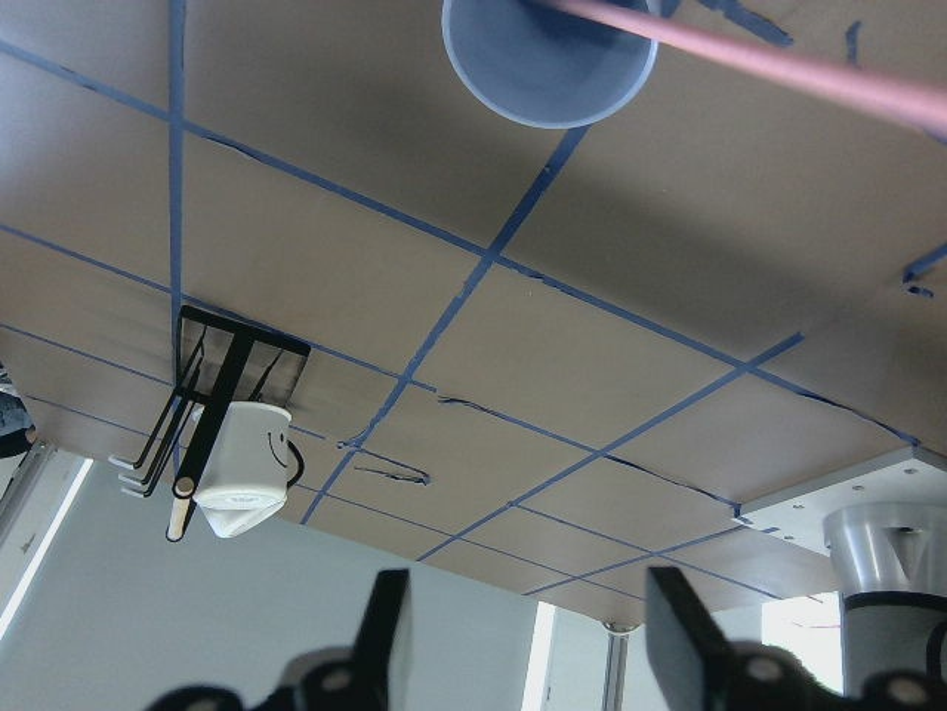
- how far from the pink chopstick are the gripper tips right now
Tell me briefly.
- 0.21m away.
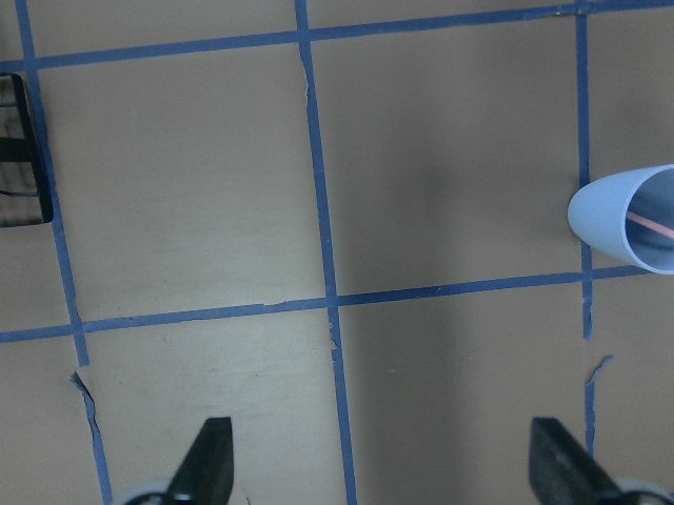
- how far from the pink chopstick are the gripper tips right now
Tell me briefly.
- 0.38m away.
